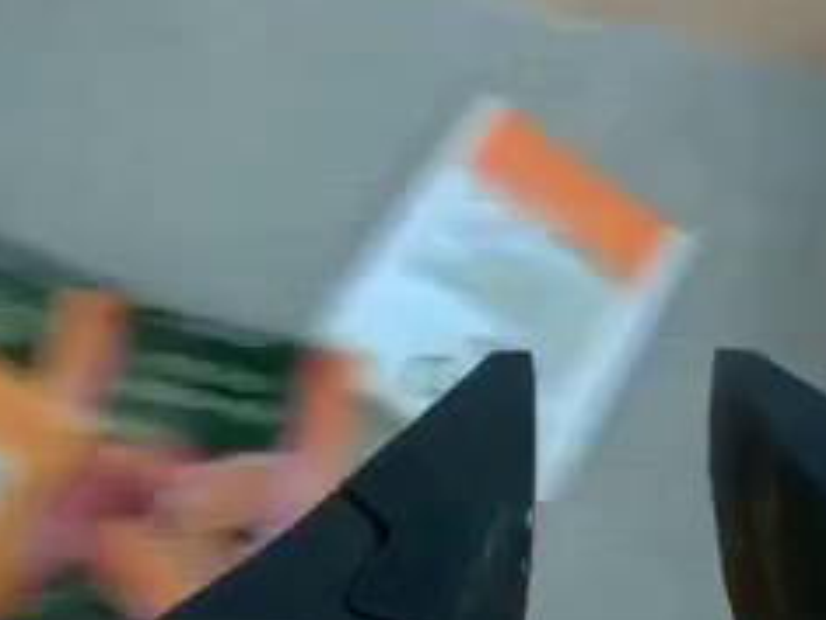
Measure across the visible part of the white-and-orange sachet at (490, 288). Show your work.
Physical size ≈ 7.3 cm
Edge pixels: (385, 213), (624, 384)
Size in pixels = √((624 - 385)² + (384 - 213)²) = 294 px
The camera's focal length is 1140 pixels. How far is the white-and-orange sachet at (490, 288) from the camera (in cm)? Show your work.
Distance = focal length · physical size / size in pixels = 1140 · 7.3 / 294 = 28.3 cm
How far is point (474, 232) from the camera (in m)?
0.28
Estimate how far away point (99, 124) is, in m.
0.26
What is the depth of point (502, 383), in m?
0.09
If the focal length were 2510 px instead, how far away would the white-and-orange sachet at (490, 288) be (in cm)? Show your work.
Distance = focal length · physical size / size in pixels = 2510 · 7.3 / 294 = 62.3 cm
